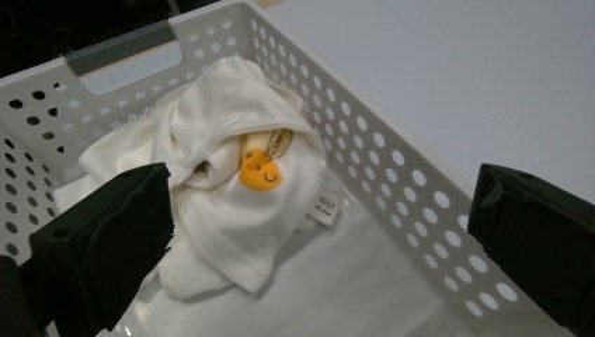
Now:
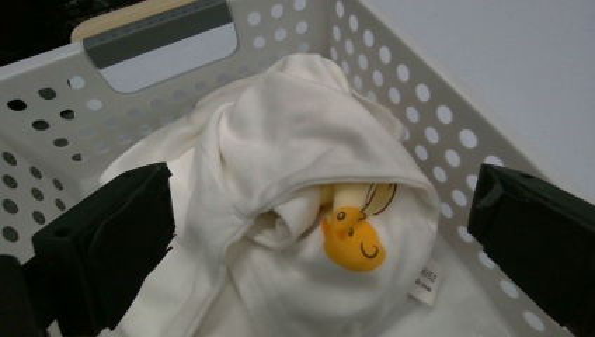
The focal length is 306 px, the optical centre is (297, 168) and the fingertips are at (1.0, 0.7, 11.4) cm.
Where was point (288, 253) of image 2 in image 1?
[218, 191]
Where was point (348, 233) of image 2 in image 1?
[256, 167]
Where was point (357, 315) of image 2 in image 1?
[265, 224]
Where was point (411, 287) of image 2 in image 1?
[310, 208]
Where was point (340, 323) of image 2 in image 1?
[257, 237]
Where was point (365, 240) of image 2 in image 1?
[268, 171]
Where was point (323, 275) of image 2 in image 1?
[240, 200]
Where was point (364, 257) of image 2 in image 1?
[266, 181]
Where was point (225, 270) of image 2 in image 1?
[174, 210]
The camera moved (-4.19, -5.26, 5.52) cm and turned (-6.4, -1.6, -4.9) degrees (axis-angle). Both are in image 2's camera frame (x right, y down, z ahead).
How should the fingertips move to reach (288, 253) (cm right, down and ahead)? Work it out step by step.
Same point in image 1: (218, 191)
Lens distortion: small
With the camera's turn undone = (218, 191) rotated by (6.4, 1.6, 4.9) degrees = (227, 150)
Shift in y = 150 − 253 = -103 px
Pixels from centre = 150 − 168 = -18 px
Depth = (focal length × move down − pixels from centre × move ahead) / shift = (306 × (-5.26) − (-18) × 5.52) / (-103) = (-1609.56 − (-99.36)) / (-103) = -1510.2 / (-103) = 14.7 cm
Right of the camera = (x − centre x) × depth / focal length = (288 − 297) × 14.7 / 306 = -0.4 cm
Down from the camera = (y − centre y) × depth / focal length = (253 − 168) × 14.7 / 306 = 4.1 cm
Offset = (right, down, depth) − fingertips = (-0.4, 4.1, 14.7) − (1.0, 0.7, 11.4) = (-1.4, 3.4, 3.3) cm
Between the fingers? no
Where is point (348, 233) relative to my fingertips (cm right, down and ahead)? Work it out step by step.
Same point in image 1: (256, 167)
Lens distortion: small
With the camera's turn undone = (256, 167) rotated by (6.4, 1.6, 4.9) degrees = (266, 130)
Shift in y = 130 − 233 = -103 px
Pixels from centre = 130 − 168 = -38 px
Depth = (focal length × move down − pixels from centre × move ahead) / shift = (306 × (-5.26) − (-38) × 5.52) / (-103) = (-1609.56 − (-209.76)) / (-103) = -1399.8 / (-103) = 13.6 cm
Right of the camera = (x − centre x) × depth / focal length = (348 − 297) × 13.6 / 306 = 2.3 cm
Down from the camera = (y − centre y) × depth / focal length = (233 − 168) × 13.6 / 306 = 2.9 cm
Offset = (right, down, depth) − fingertips = (2.3, 2.9, 13.6) − (1.0, 0.7, 11.4) = (1.3, 2.2, 2.2) cm
Between the fingers? no
